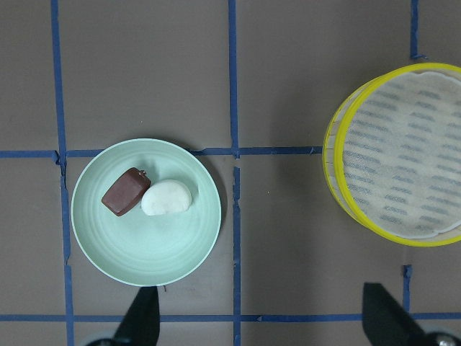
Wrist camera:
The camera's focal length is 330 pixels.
| left or right from the fingertips to the white bun at pixel (166, 197) | left |
| sideways move to the brown bun at pixel (126, 192) (inches; use signs: + is right) | -5.9 |
| the brown bun at pixel (126, 192) depth along approach from fingertips (inches) | 10.6 |
| forward TCP travel left to the white bun at pixel (166, 197) (inches) | 10.7 |
